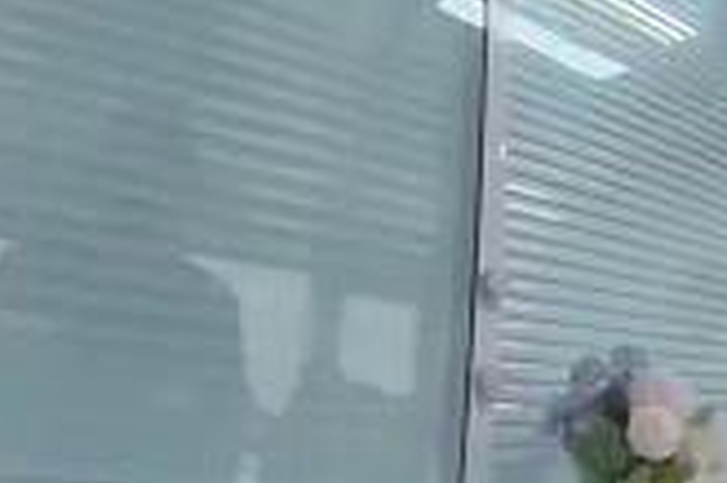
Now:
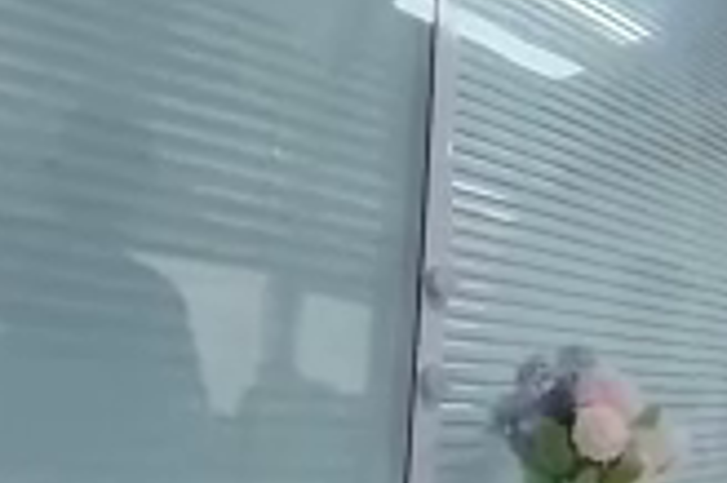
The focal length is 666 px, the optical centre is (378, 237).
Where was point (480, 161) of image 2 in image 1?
[531, 163]
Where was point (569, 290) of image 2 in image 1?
[620, 291]
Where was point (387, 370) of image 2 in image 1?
[437, 370]
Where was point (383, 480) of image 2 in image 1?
[435, 479]
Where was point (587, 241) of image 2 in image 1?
[635, 242]
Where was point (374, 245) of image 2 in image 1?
[421, 246]
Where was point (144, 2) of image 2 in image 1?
[192, 6]
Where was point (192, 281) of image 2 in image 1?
[242, 282]
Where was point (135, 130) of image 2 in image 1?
[185, 133]
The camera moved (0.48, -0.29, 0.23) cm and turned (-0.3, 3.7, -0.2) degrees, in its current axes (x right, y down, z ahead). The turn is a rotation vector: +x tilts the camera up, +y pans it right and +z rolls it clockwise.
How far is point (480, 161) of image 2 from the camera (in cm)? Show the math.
Match in image 1: (531, 163)
Lens distortion: small
With the camera's turn undone = (531, 163) rotated by (0.3, -3.7, 0.2) degrees = (487, 161)
Parallax in x = 487 − 480 = 7 px, too small to triangulate
Depth by eye ≈ 72.3 cm
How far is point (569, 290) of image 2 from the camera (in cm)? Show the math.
Match in image 1: (620, 291)
Lens distortion: too large to triangulate
Depth by eye ≈ 77.8 cm
